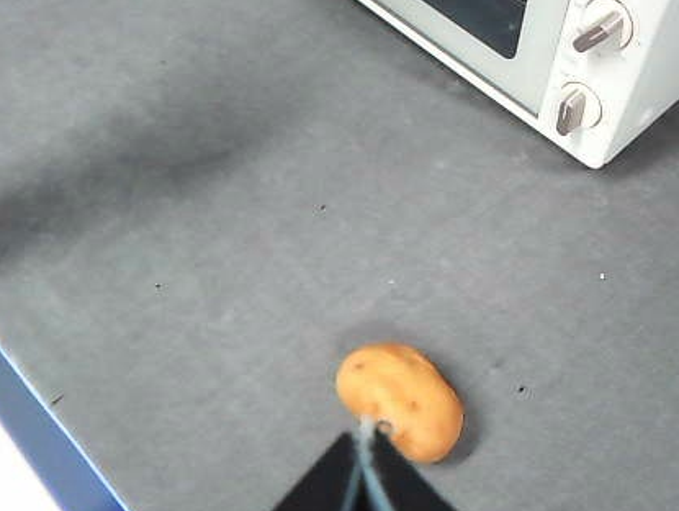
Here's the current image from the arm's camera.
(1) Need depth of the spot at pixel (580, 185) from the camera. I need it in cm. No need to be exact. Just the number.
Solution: 60
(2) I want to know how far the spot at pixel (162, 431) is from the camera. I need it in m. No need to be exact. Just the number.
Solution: 0.51
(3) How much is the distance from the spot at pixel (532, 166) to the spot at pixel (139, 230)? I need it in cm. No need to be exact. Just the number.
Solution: 32
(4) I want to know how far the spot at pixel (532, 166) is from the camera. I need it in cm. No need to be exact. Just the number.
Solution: 61
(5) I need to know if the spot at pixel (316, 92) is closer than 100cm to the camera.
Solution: Yes.
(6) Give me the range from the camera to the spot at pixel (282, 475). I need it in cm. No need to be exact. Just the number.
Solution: 49
